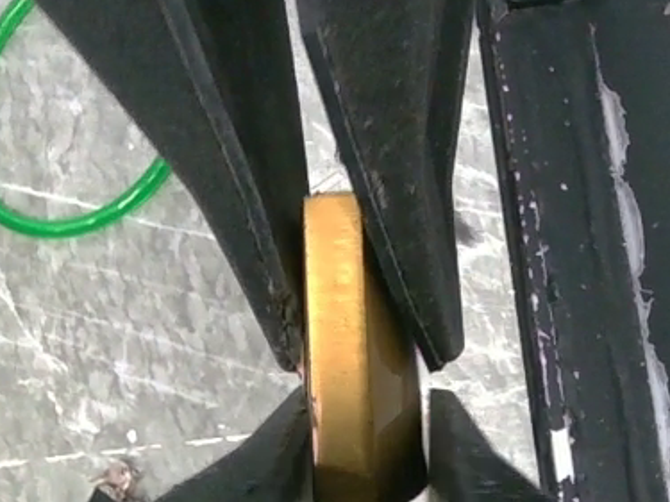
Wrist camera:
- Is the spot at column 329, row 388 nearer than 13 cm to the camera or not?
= yes
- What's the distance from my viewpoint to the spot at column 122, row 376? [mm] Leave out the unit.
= 520
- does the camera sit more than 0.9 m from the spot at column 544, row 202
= no
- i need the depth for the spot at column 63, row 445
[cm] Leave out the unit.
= 51.7
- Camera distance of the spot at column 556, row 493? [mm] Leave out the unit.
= 430
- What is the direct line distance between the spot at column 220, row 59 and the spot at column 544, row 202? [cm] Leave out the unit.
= 41.2
